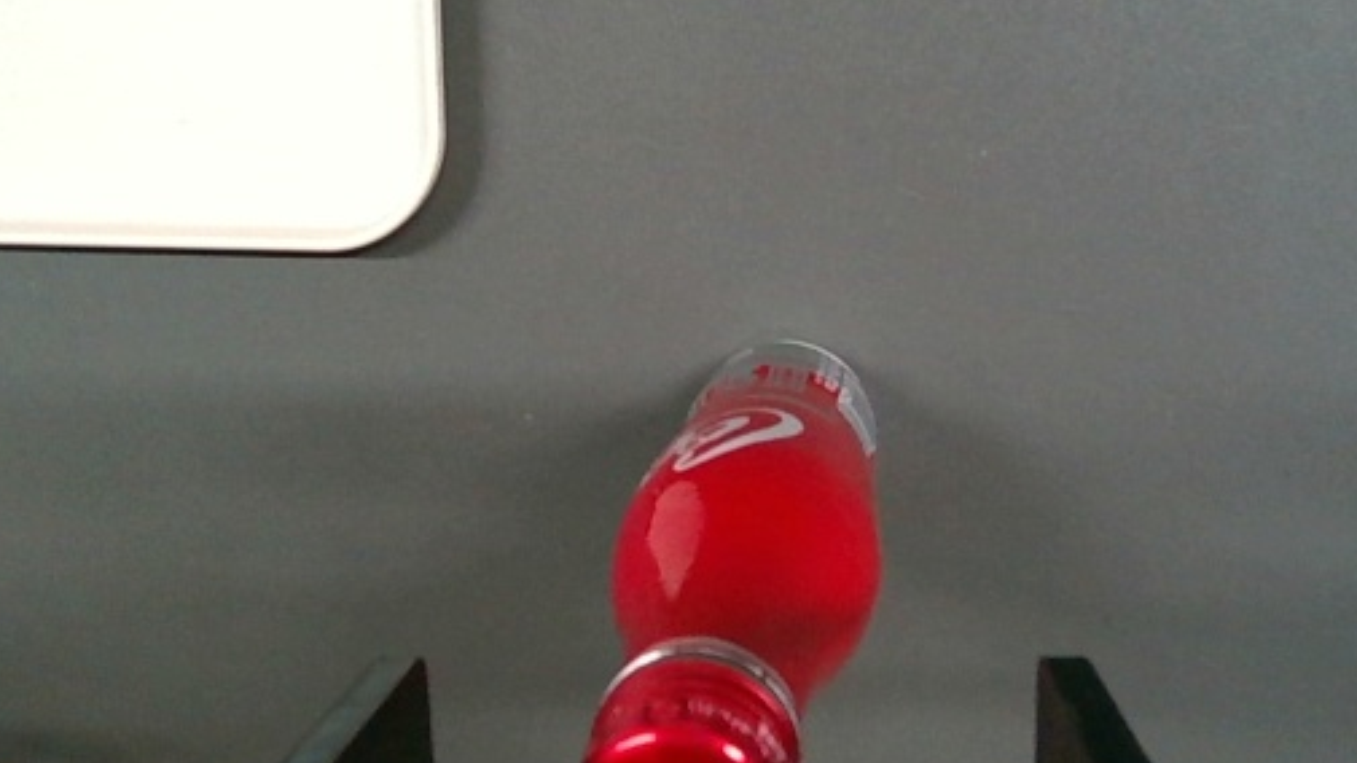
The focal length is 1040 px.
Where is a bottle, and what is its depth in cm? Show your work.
Position in the image: (748, 557)
Edge pixels: (613, 577), (841, 667)
Size in pixels = sqrt((841 - 613)**2 + (667 - 577)**2) = 245 px
Physical size ~ 4.3 cm
Distance = focal length * physical size / size in pixels = 1040 * 4.3 / 245 = 18.3 cm
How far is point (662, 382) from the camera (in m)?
0.302
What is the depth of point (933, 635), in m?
0.312
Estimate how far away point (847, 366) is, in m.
0.300
